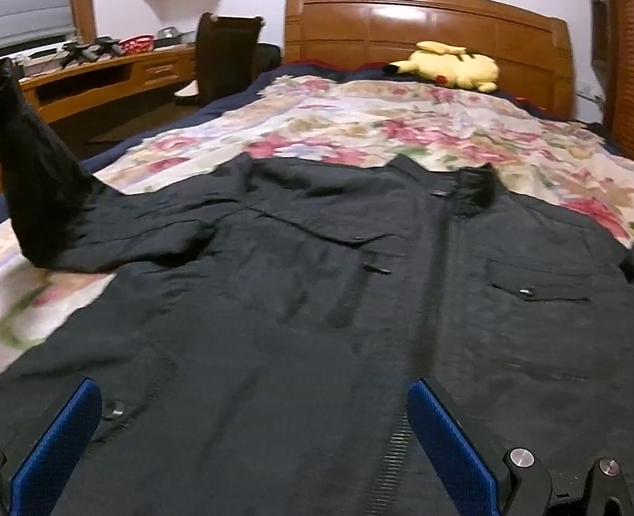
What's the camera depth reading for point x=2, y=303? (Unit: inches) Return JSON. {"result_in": 9.8}
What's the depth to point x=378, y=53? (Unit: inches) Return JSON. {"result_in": 56.2}
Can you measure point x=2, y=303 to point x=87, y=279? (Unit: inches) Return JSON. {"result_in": 3.6}
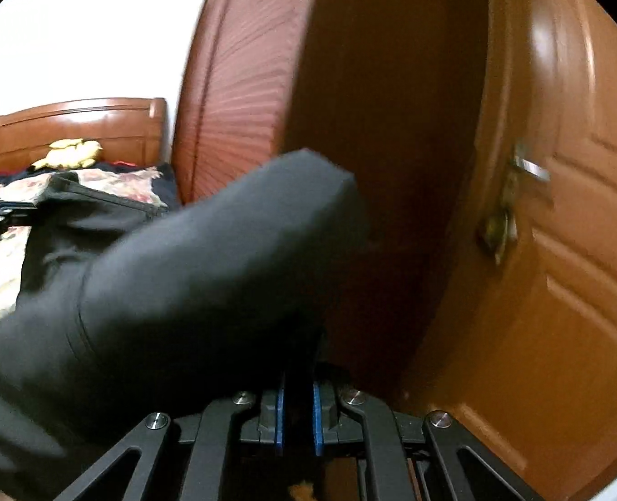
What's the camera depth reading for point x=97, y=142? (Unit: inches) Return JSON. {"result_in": 50.5}
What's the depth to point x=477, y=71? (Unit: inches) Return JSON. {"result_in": 18.7}
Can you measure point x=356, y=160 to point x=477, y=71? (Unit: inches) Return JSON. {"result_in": 15.6}
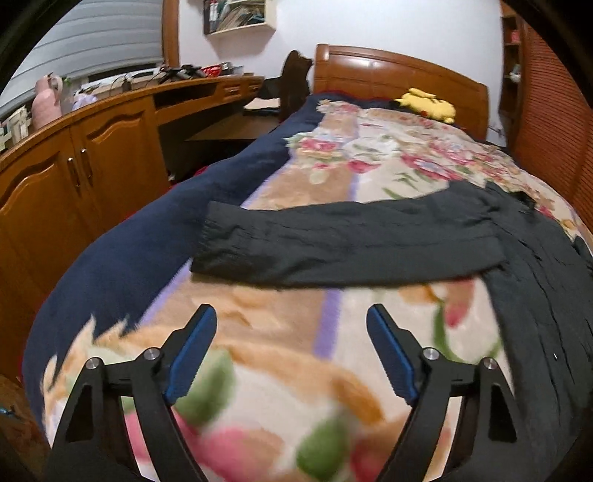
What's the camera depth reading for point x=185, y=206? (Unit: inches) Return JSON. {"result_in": 9.9}
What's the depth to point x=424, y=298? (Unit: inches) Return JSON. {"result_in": 6.8}
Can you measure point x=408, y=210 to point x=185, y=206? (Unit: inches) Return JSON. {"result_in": 11.0}
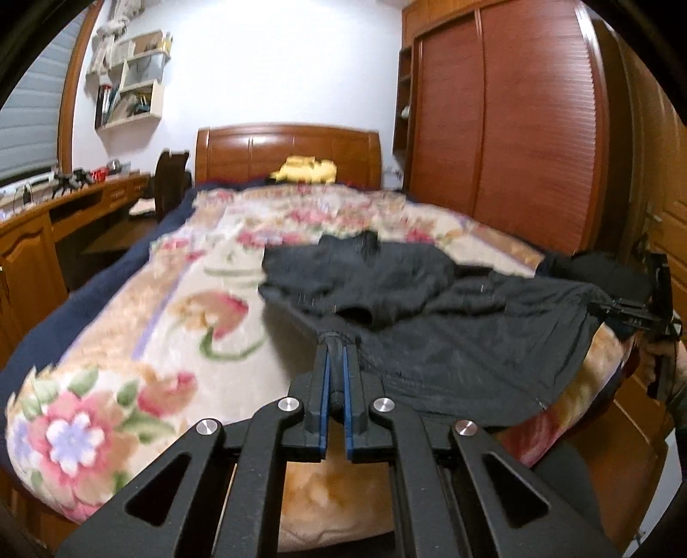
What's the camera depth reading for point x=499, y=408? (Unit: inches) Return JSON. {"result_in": 7.7}
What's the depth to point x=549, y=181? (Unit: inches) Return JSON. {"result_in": 27.4}
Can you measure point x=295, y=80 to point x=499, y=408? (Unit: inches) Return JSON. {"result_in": 80.5}
